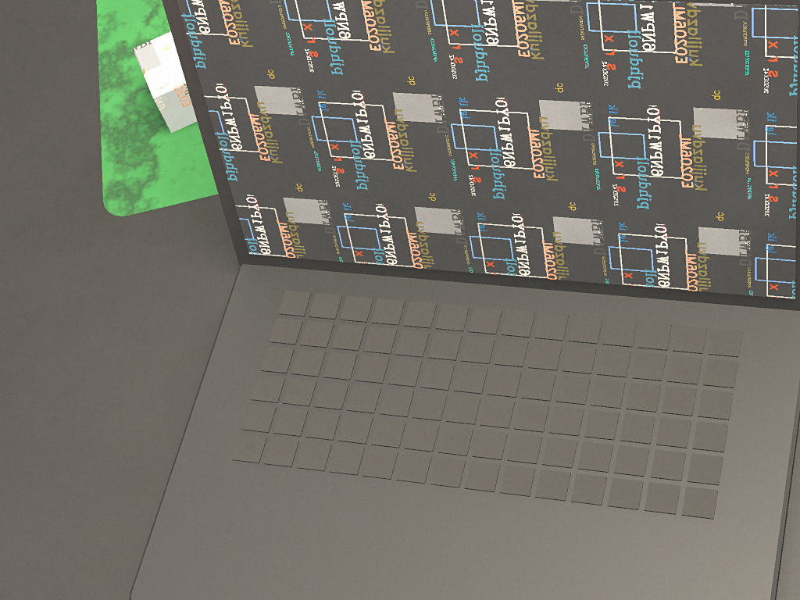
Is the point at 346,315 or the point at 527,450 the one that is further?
the point at 346,315

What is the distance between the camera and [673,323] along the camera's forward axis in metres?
0.915

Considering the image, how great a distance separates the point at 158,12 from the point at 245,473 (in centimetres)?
37.7

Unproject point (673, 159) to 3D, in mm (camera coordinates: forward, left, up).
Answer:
(854, -138, 71)

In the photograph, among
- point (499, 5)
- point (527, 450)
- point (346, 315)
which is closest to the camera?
point (499, 5)

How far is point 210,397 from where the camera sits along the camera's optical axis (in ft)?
3.129

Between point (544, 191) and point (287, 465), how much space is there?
0.203 m

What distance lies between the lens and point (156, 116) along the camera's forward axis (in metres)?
1.096

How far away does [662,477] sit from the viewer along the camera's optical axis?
865 millimetres

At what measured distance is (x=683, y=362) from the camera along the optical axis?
899mm

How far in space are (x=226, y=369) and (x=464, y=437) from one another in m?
0.150

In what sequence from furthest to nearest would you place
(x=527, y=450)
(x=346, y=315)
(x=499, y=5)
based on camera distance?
(x=346, y=315)
(x=527, y=450)
(x=499, y=5)

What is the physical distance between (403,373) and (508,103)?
168 millimetres

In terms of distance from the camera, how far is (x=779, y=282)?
0.891m

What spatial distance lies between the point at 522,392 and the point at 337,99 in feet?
0.608

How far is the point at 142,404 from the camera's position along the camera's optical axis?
3.201ft

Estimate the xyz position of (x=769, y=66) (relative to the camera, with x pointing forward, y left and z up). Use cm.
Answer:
(79.9, -17.5, 11.1)

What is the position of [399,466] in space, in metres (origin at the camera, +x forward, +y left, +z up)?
(0.902, 0.000, -0.089)

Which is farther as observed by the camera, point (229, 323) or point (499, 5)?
point (229, 323)

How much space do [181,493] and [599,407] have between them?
0.762ft

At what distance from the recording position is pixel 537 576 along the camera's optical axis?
33.55 inches

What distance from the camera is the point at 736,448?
86.6 cm
